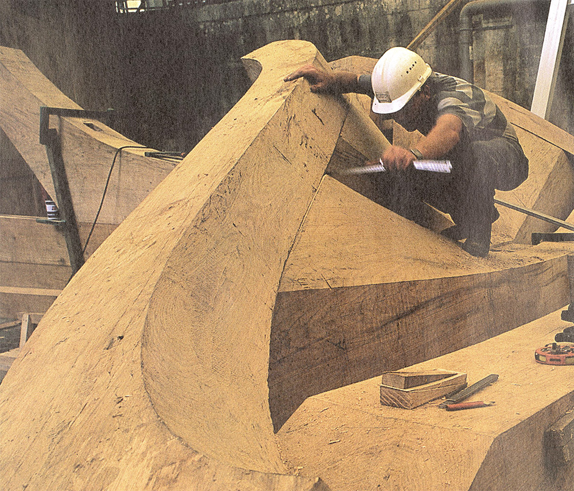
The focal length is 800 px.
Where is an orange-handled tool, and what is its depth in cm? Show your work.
Position in the image: (468, 405)
Edges: (446, 407), (493, 402)
Apparent size = √((493 − 446)² + (407 − 402)²) = 47 px
Physical size ≈ 14.1 cm
Distance from the camera = focal length × physical size ÷ apparent size = 800 × 14.1 ÷ 47 = 240.0 cm
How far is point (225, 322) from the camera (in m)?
2.06
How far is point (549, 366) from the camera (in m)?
2.64
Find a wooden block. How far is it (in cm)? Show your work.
Position in the image: (421, 392)
Edges: (381, 401), (465, 382)
Apparent size = √((465 − 381)² + (401 − 382)²) = 86 px
Physical size ≈ 26.0 cm
Distance from the camera = focal length × physical size ÷ apparent size = 800 × 26.0 ÷ 86 = 241.9 cm
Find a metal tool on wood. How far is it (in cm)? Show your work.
Position in the image: (415, 163)
Edges: (338, 171), (451, 164)
Apparent size = √((451 − 338)² + (171 − 164)²) = 113 px
Physical size ≈ 40.4 cm
Distance from the camera = focal length × physical size ÷ apparent size = 800 × 40.4 ÷ 113 = 286.0 cm
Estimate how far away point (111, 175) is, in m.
3.51
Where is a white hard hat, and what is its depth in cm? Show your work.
Position in the image: (397, 79)
Edges: (376, 112), (414, 52)
Apparent size = √((414 − 376)² + (112 − 52)²) = 71 px
Physical size ≈ 26.7 cm
Distance from the camera = focal length × physical size ÷ apparent size = 800 × 26.7 ÷ 71 = 300.8 cm
